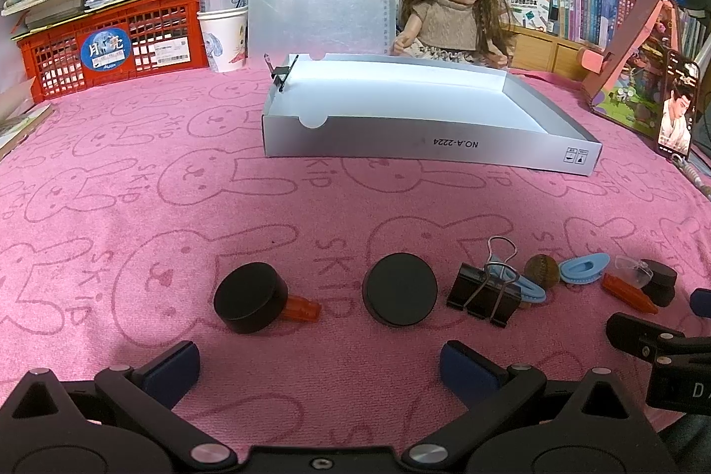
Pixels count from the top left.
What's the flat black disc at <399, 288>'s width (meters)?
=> The flat black disc at <399, 288>: about 0.035 meters.
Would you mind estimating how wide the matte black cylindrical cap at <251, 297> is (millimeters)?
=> My estimate is 32 millimeters.
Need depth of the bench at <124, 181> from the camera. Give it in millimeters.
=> 262 millimeters.
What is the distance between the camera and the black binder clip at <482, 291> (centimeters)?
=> Roughly 15.9 centimeters from the viewpoint.
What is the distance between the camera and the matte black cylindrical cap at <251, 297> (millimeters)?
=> Estimated at 161 millimeters.
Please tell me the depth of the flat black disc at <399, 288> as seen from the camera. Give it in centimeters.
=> Close to 16.1 centimeters.
